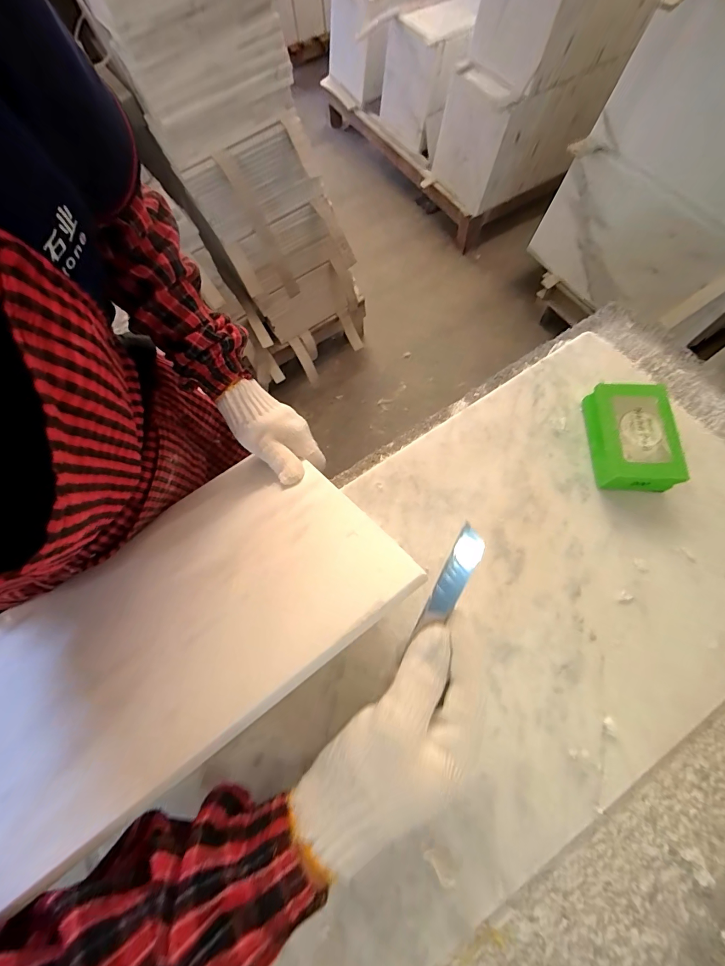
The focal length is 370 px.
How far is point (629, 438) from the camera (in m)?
0.309
